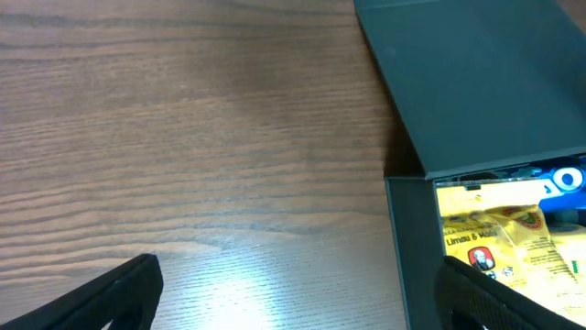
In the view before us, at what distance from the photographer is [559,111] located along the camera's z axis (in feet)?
0.754

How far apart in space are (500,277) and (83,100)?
1.211 feet

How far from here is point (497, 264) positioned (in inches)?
8.35

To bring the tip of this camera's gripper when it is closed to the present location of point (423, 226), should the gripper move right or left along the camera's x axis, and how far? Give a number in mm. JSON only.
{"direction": "right", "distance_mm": 100}

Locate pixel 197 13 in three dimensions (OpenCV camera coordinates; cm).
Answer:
(-9.2, -14.3, 27.7)

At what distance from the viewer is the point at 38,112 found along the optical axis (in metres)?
0.263

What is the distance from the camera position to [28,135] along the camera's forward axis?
26.2 centimetres

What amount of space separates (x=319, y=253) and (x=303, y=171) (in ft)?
0.258

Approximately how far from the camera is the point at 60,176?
0.866ft

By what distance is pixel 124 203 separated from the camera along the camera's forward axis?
0.880 ft

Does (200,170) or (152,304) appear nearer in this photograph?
(152,304)

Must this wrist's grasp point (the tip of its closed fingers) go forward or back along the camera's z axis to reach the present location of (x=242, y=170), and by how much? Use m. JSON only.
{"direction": "forward", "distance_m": 0.182}

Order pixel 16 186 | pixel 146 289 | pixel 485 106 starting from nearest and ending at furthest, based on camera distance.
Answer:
pixel 146 289
pixel 485 106
pixel 16 186

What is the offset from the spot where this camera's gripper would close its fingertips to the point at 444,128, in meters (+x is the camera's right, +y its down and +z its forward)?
(0.113, -0.061, 0.127)

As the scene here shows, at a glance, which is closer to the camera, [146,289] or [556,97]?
[146,289]

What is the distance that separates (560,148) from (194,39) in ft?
1.024

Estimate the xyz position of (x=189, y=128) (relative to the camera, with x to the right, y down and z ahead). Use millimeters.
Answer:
(-98, -34, 274)

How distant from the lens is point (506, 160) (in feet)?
0.688

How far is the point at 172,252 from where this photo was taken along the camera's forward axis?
0.271 meters

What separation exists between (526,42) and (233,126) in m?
0.277

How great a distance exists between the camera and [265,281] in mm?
277

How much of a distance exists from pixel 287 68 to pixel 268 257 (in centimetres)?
17.9

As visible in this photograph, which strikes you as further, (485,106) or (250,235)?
(250,235)

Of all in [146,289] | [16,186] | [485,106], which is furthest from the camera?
[16,186]

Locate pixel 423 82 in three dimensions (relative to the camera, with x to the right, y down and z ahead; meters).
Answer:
(0.105, -0.069, 0.244)

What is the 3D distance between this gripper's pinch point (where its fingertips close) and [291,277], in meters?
0.198

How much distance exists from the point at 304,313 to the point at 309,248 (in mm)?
61
